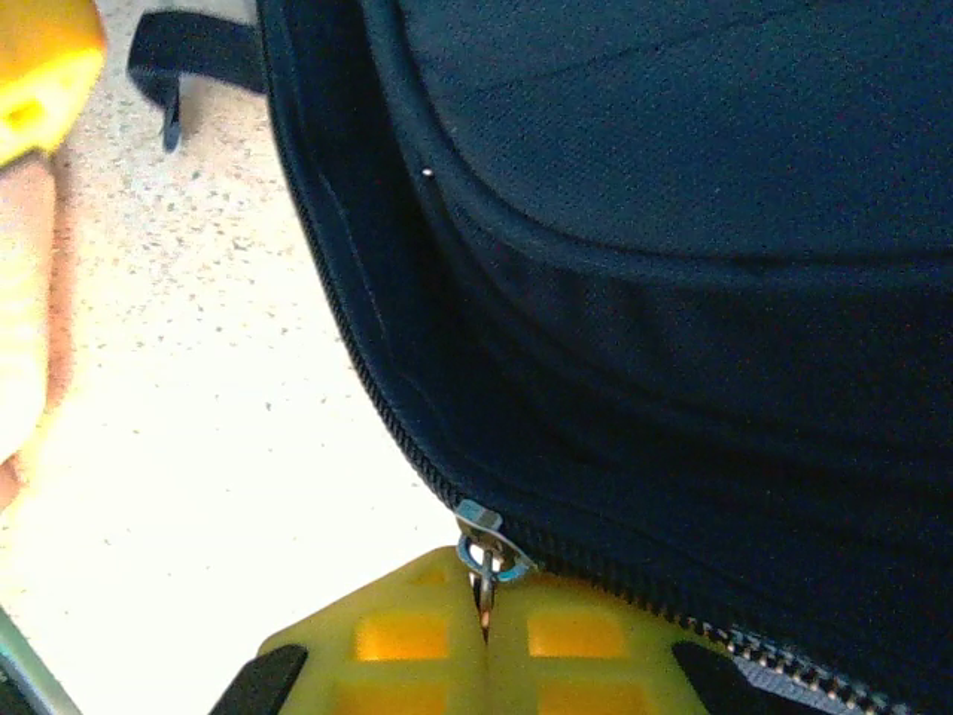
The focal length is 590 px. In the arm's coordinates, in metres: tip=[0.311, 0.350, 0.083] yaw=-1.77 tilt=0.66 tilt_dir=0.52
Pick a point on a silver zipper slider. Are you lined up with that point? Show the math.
Silver zipper slider: at (504, 565)
Spot straight below the gripper: (605, 496)
Offset right in the picture ~ 0.007 m, after correcting for the viewing angle (in raw pixels, the point is left of the landing spot)
Offset up in the picture ~ 0.006 m, after correcting for the viewing angle (in raw pixels, the point is below the landing spot)
Picture right, in the arm's axes = (cos(yaw), sin(yaw)) = (cos(-1.77), sin(-1.77)) = (-0.198, -0.980)
Picture up, in the arm's axes = (-sin(yaw), cos(yaw)) = (0.980, -0.198)
Move = offset right * picture right + offset up * picture up = 0.007 * (-0.198, -0.980) + 0.006 * (0.980, -0.198) = (0.004, -0.008) m
Target = tip + move = (0.311, 0.350) + (0.004, -0.008) = (0.315, 0.342) m
Length of the move = sqrt(0.004**2 + (-0.008)**2) = 0.009 m
Lined up (within 0.02 m)? 0.009 < 0.02, so yes
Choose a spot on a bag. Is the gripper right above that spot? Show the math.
Bag: at (630, 242)
Spot straight below the gripper: (605, 496)
Offset right in the picture ~ 0.014 m
Offset up in the picture ~ 0.060 m
Picture right, in the arm's axes = (cos(yaw), sin(yaw)) = (cos(-1.77), sin(-1.77)) = (-0.198, -0.980)
Picture up, in the arm's axes = (-sin(yaw), cos(yaw)) = (0.980, -0.198)
Move = offset right * picture right + offset up * picture up = 0.014 * (-0.198, -0.980) + 0.060 * (0.980, -0.198) = (0.056, -0.026) m
Target = tip + move = (0.311, 0.350) + (0.056, -0.026) = (0.367, 0.324) m
Length of the move = sqrt(0.056**2 + (-0.026)**2) = 0.062 m
Lined up (within 0.02 m)? 0.062 >= 0.02, so no
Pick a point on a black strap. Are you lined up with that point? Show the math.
Black strap: at (176, 43)
Spot straight below the gripper: (605, 496)
Offset right in the picture ~ -0.150 m
Offset up in the picture ~ 0.153 m
Picture right, in the arm's axes = (cos(yaw), sin(yaw)) = (cos(-1.77), sin(-1.77)) = (-0.198, -0.980)
Picture up, in the arm's axes = (-sin(yaw), cos(yaw)) = (0.980, -0.198)
Move = offset right * picture right + offset up * picture up = -0.150 * (-0.198, -0.980) + 0.153 * (0.980, -0.198) = (0.180, 0.117) m
Target = tip + move = (0.311, 0.350) + (0.180, 0.117) = (0.491, 0.467) m
Length of the move = sqrt(0.180**2 + 0.117**2) = 0.215 m
Lined up (within 0.02 m)? 0.215 >= 0.02, so no
